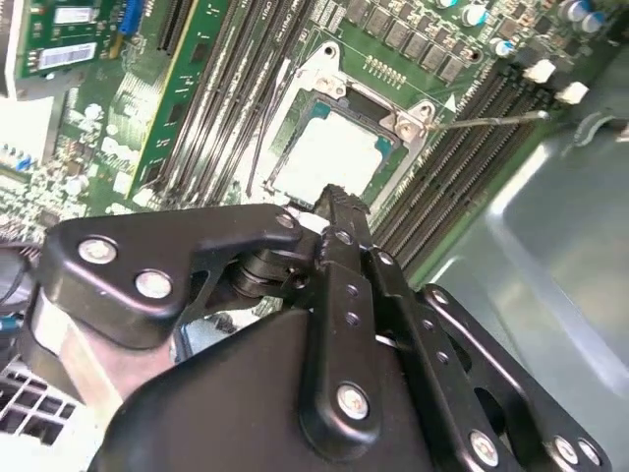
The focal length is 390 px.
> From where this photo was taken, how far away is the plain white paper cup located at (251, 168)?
There isn't a plain white paper cup in this view.
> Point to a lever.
(491, 121)
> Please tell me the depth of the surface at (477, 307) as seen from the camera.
Roughly 7.8 inches from the viewpoint.
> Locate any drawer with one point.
I don't see the drawer anywhere in the frame.
